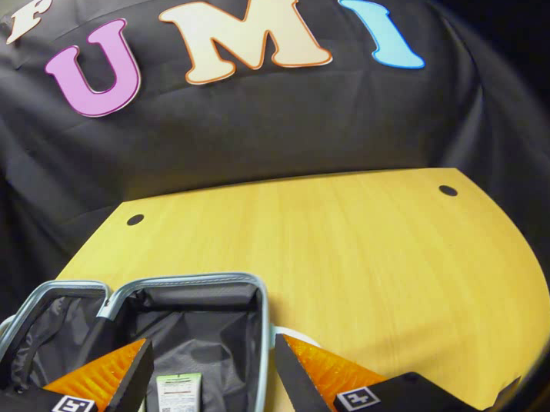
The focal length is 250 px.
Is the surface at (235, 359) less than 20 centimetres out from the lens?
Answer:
no
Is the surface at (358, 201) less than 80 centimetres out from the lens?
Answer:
yes
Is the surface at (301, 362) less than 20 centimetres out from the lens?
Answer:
yes
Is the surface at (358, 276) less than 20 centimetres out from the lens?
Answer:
no
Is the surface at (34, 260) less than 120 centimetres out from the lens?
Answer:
yes
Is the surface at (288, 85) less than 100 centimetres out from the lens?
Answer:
yes
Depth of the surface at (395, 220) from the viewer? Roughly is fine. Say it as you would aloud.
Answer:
forty-nine centimetres
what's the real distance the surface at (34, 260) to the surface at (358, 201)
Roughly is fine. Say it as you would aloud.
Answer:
one hundred sixteen centimetres
